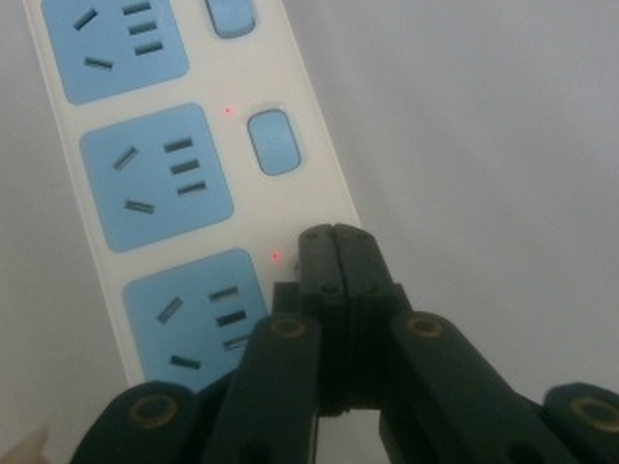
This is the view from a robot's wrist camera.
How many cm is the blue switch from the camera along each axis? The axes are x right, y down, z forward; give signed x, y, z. (-0.5, -2.5, 11.7)
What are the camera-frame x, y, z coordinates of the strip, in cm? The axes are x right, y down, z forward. (-3.7, -1.4, 11.3)
